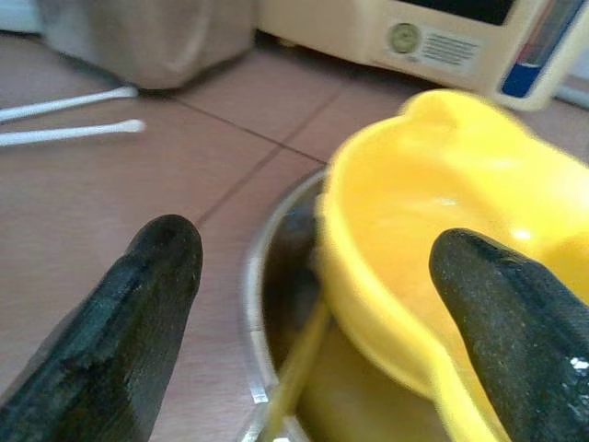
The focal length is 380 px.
Check: the spot at (226, 176) nearer than 0.08 m to camera?
Nope.

Check: the spot at (501, 273) nearer than 0.1 m to camera?
Yep.

Check: the spot at (502, 300) nearer than 0.1 m to camera?
Yep.

Check: the spot at (89, 69) nearer than 0.5 m to camera?
Yep.

